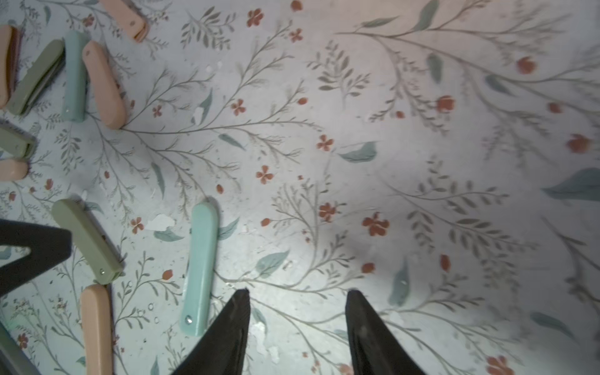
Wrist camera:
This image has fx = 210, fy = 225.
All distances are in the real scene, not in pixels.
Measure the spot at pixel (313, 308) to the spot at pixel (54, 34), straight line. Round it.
16in
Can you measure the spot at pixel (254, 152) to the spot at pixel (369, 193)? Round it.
4in
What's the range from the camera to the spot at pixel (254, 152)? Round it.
7in
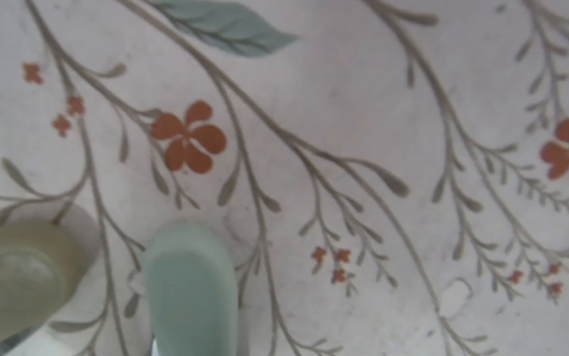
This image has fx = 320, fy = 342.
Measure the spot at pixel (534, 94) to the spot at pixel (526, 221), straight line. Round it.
1in
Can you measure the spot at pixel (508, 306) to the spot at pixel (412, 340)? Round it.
1in
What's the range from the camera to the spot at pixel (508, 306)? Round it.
4in
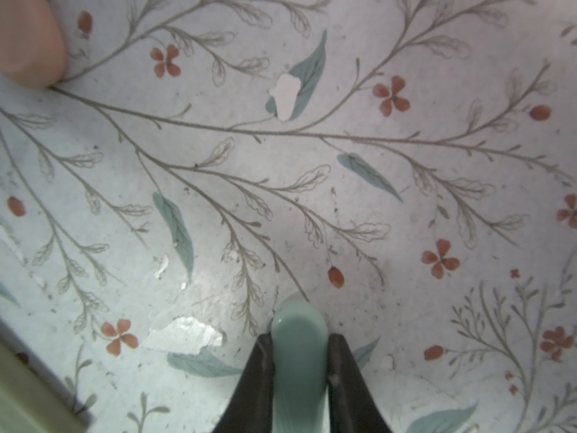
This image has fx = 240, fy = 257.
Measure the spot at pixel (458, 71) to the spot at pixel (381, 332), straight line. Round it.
4in
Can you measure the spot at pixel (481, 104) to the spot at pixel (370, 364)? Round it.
4in
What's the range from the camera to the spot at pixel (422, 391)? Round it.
4in
